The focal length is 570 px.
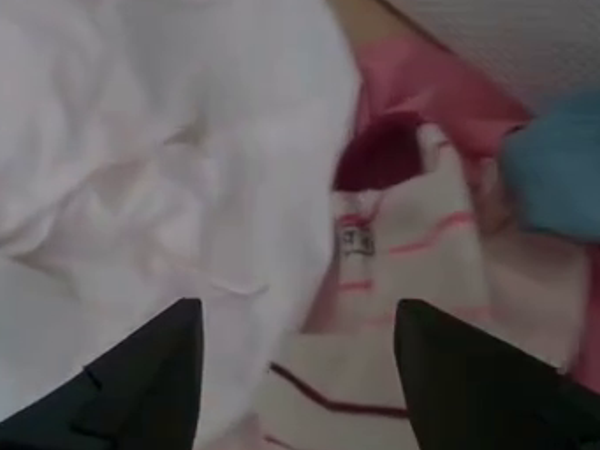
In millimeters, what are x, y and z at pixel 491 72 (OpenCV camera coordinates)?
(72, -58, 224)

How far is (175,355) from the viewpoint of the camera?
79mm

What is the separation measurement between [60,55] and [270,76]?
7.1cm

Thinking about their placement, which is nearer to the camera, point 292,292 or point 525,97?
point 292,292

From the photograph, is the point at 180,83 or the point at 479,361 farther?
the point at 180,83

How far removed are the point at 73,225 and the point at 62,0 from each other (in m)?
0.076

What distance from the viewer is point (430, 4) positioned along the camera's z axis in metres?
0.221

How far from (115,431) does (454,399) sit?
0.161 feet

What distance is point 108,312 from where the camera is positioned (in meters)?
0.190

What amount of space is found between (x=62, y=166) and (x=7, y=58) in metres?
0.040

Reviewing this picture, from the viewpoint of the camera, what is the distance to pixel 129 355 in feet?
0.256

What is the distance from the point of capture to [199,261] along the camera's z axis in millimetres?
186

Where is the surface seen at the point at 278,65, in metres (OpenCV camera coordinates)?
(-0.008, -0.056, 0.199)

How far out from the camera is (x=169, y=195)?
0.188 meters

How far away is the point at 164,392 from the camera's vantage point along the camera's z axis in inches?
2.91

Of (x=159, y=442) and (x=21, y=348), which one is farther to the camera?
(x=21, y=348)

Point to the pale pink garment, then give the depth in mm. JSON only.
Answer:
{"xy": [30, 132], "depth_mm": 179}

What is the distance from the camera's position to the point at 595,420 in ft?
0.214
